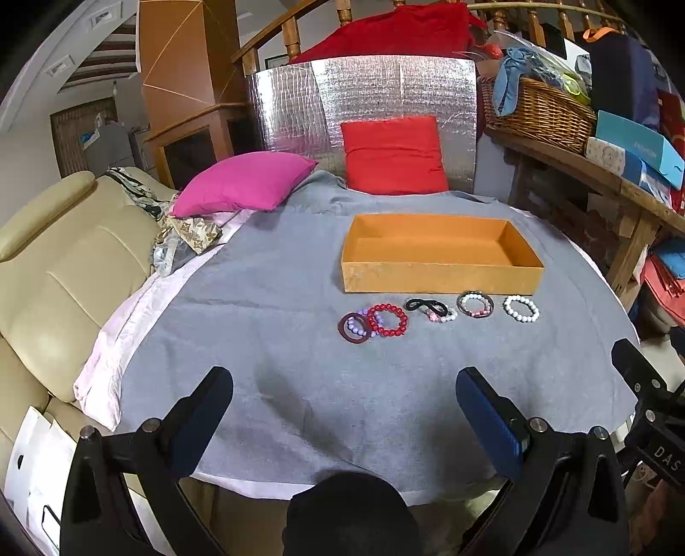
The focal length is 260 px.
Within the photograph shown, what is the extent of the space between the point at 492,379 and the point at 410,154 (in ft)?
2.984

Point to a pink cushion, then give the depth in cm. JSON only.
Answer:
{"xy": [244, 184], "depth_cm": 62.4}

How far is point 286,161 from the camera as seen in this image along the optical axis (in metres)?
0.747

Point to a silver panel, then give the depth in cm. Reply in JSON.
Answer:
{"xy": [364, 102], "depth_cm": 90.4}

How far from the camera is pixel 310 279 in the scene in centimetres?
51.0

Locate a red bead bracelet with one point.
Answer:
(389, 320)

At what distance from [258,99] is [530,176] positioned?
1323 mm

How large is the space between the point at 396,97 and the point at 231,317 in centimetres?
106.8

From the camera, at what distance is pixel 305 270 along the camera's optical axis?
0.536 meters

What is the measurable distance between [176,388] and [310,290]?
296mm

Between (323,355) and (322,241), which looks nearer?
(323,355)

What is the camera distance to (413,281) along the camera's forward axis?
42.0cm

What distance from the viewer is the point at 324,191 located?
0.787m

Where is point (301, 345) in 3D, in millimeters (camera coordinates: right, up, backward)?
(-60, -78, -381)

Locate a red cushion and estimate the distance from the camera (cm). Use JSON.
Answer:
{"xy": [394, 156], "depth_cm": 92.1}

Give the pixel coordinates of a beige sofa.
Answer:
[64, 273]

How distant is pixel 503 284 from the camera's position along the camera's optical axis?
0.389 meters

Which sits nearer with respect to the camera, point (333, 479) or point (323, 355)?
point (333, 479)

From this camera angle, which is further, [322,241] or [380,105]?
[380,105]

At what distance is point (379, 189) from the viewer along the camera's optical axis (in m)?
0.919

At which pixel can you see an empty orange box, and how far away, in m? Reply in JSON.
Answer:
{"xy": [441, 273], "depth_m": 0.400}

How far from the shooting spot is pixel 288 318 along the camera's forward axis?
427 mm

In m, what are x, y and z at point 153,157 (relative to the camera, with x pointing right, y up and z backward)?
(-0.880, 0.633, -0.862)
